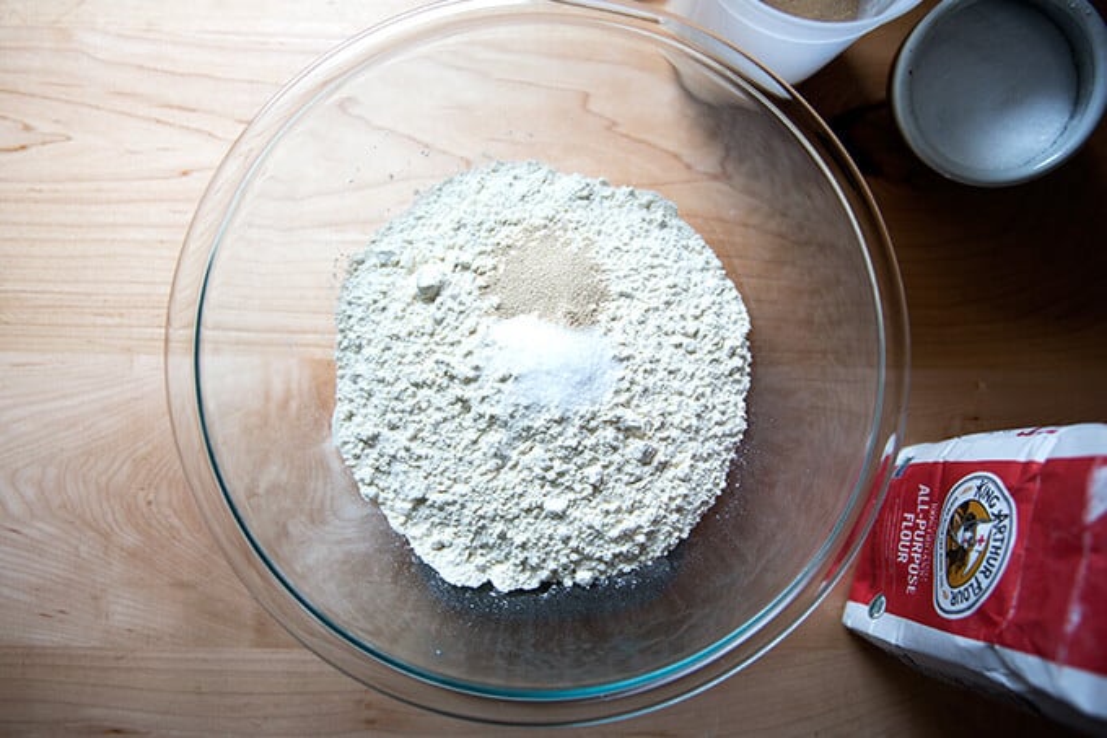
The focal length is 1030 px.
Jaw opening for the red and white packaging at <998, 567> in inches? It's about 4.7 in across.
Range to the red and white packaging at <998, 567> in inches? 17.6 in or so.
